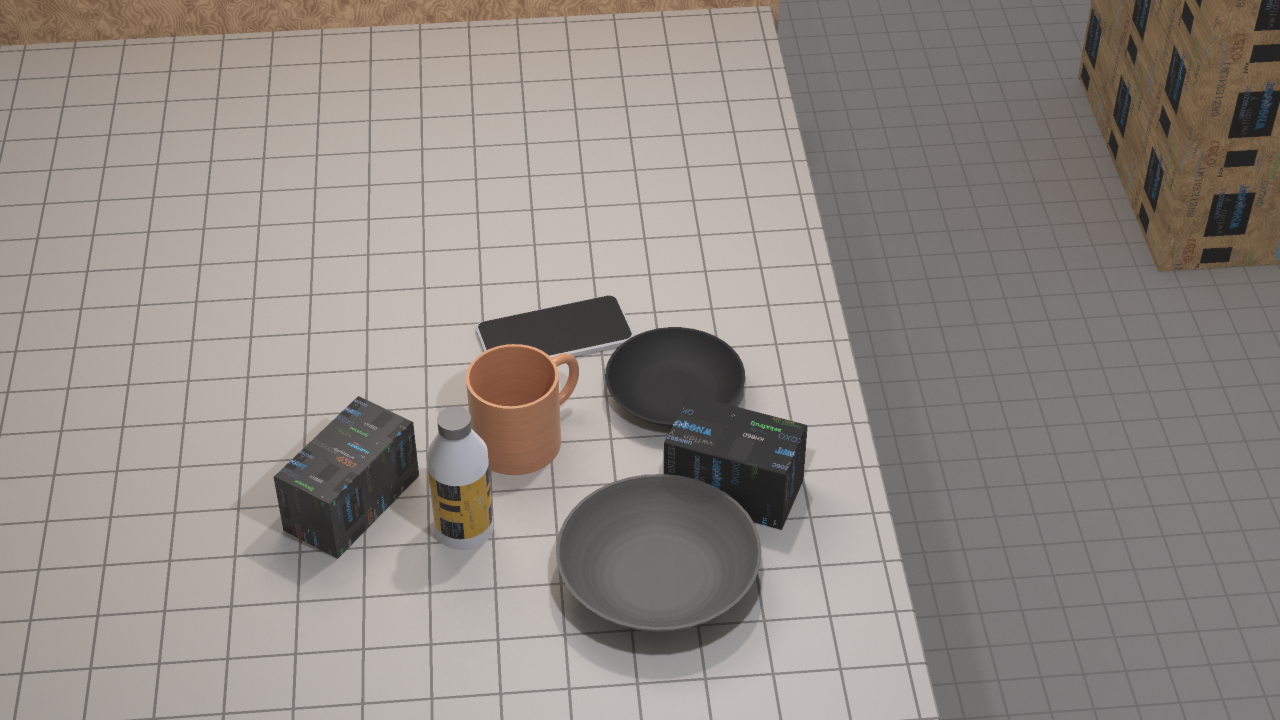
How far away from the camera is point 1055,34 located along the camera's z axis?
385.3 centimetres

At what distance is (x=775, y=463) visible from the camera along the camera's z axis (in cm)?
187.0

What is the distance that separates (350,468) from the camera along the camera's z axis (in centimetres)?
186.9

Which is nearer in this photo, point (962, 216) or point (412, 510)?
point (412, 510)

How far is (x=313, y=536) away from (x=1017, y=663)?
1234 millimetres

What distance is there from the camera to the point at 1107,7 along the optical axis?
3542 millimetres

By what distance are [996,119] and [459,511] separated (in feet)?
6.737

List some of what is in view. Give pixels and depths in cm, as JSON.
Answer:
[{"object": "box", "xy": [739, 456], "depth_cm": 187.6}, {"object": "bottle", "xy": [459, 482], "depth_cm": 183.3}]

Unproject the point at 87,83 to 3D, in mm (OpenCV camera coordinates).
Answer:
(-655, -328, 2425)

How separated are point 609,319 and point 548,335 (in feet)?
0.219

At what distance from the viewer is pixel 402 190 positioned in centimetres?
227.8

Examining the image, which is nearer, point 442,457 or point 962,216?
point 442,457

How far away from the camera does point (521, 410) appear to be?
190.5 centimetres

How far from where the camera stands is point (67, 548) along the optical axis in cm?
189.9

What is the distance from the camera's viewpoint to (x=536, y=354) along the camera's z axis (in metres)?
1.962

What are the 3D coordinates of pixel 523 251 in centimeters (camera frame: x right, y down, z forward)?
(-12.5, -11.7, 220.3)

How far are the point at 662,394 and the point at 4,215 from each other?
0.776 meters

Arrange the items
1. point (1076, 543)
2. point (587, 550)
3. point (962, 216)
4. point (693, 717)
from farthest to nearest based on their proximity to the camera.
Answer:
point (962, 216), point (1076, 543), point (587, 550), point (693, 717)
